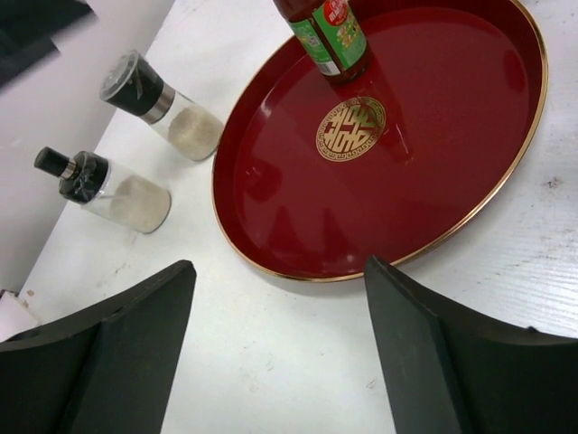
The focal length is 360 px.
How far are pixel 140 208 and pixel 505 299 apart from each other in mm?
378

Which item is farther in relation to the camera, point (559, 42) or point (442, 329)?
point (559, 42)

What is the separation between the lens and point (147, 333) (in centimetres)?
10.1

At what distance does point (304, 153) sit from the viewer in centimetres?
34.7

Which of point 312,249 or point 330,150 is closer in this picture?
point 312,249

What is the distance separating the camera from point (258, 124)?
41.0cm

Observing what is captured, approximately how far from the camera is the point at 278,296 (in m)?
0.303

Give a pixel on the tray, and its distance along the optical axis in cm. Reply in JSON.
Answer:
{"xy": [433, 164], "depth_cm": 26.5}

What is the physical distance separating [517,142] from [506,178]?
42 mm

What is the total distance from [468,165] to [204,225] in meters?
0.270

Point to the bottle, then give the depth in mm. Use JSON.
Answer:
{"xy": [330, 37], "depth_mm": 308}

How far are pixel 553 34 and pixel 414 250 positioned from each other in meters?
0.194

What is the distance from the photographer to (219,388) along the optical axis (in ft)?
0.984

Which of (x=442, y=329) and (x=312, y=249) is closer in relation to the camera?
(x=442, y=329)

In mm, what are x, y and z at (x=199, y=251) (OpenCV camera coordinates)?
(-99, 34, 386)

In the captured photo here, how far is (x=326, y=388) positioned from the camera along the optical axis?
24.9 centimetres

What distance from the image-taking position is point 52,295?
1.773 ft

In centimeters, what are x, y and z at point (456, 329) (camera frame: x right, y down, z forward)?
(3.4, 2.3, 7.3)

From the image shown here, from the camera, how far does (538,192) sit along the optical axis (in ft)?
0.729
